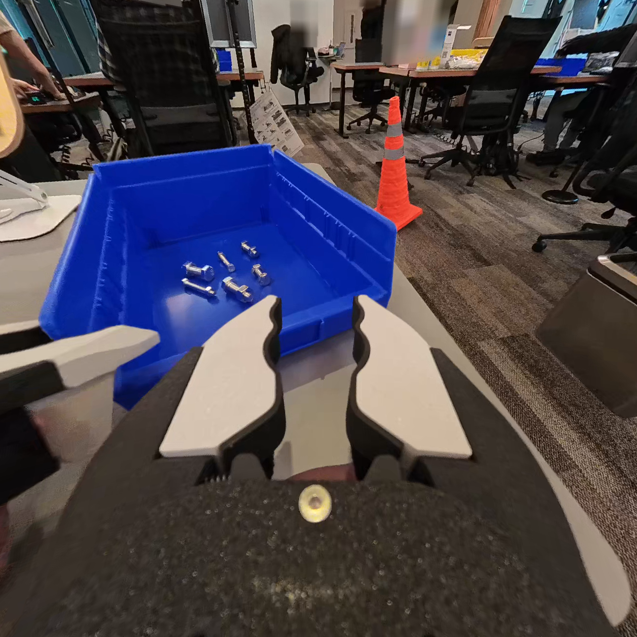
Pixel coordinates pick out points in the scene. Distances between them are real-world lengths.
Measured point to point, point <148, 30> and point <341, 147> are 2.6m apart.
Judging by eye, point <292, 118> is 4.8m from the camera.
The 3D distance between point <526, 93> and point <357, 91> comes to 2.3m.
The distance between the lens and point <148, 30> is 1.2m.
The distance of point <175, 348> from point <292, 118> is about 5.8m.
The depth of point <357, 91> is 3.8m.
